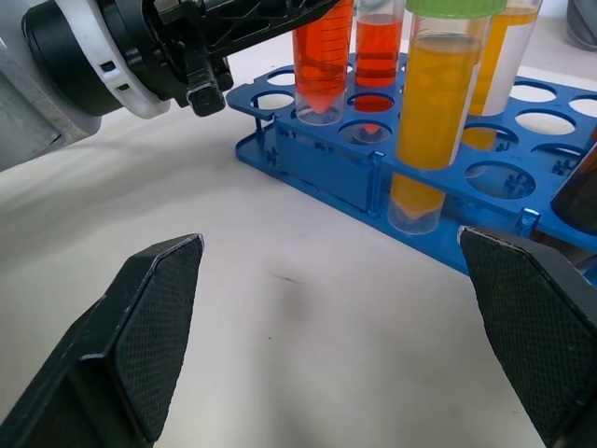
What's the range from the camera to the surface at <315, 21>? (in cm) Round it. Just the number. 16
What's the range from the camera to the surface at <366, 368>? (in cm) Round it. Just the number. 14
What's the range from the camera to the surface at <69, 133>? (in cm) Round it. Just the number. 16
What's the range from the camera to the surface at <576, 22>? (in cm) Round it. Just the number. 38
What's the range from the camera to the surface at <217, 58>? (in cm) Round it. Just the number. 16
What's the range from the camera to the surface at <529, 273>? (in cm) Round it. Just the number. 7
